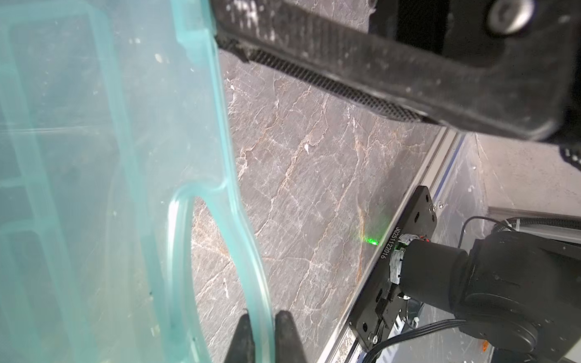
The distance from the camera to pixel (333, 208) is 0.260 meters.
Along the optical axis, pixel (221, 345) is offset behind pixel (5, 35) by 0.083 meters.
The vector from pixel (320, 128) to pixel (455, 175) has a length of 0.321 meters.
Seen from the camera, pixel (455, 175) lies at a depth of 0.461 meters.
